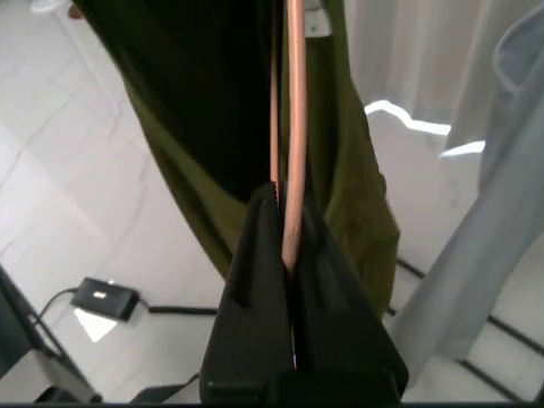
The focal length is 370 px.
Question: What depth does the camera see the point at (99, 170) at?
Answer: About 151.7 cm from the camera.

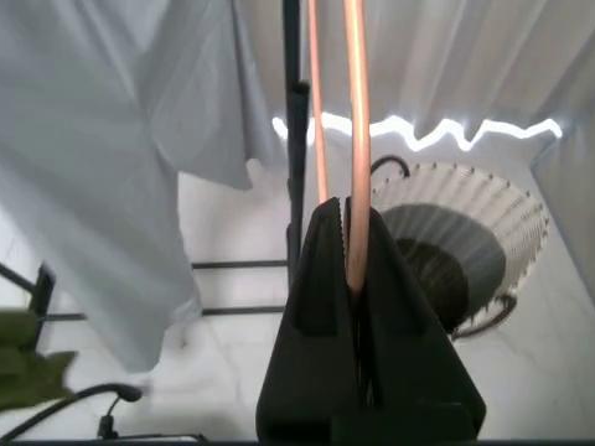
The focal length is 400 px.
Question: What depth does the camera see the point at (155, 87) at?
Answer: About 54.0 cm from the camera.

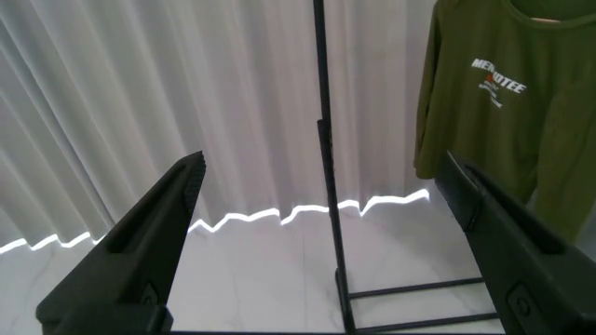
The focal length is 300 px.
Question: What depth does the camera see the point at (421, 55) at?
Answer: About 121.6 cm from the camera.

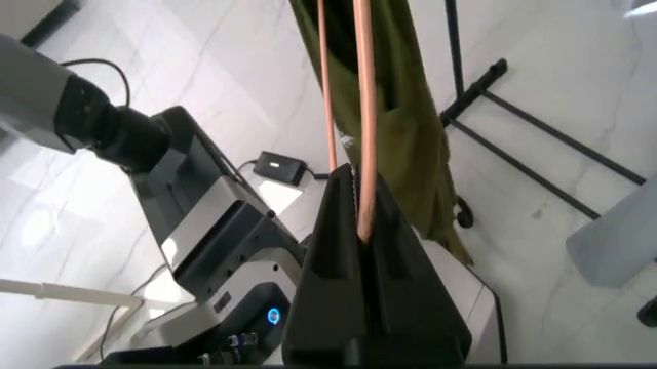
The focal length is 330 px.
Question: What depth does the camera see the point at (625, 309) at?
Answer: About 74.6 cm from the camera.

